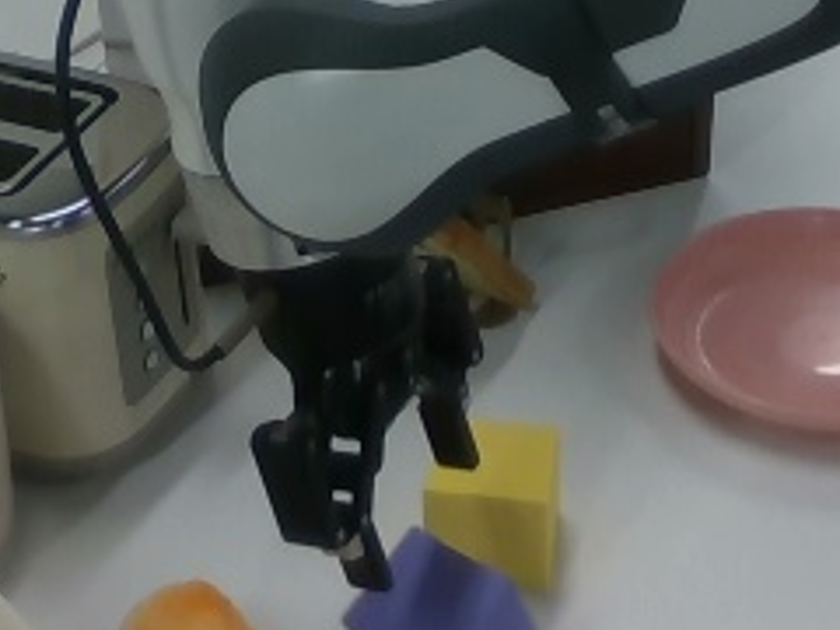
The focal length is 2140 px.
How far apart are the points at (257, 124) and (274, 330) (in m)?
0.203
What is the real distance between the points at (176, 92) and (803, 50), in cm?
27.0
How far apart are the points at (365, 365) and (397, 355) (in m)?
0.020
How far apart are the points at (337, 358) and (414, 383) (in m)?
0.073
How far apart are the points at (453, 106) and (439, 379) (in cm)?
29.1
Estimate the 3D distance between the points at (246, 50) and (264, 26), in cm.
1.0
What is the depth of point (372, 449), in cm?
90.7
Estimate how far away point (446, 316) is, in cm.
96.7
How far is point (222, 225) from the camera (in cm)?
85.8
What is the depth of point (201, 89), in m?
0.732
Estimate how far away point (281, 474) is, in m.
0.886
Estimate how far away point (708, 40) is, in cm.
64.6
